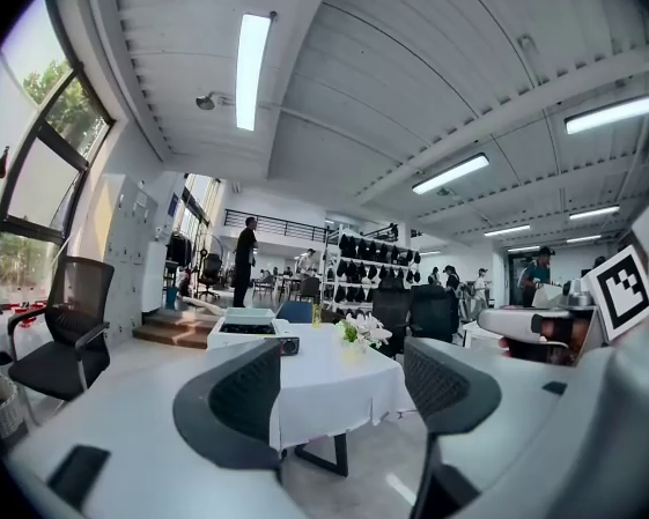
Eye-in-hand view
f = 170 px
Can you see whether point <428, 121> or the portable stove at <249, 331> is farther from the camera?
point <428, 121>
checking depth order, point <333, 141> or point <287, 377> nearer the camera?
point <287, 377>
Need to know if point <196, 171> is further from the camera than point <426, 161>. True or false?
true
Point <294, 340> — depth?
around 0.64 m
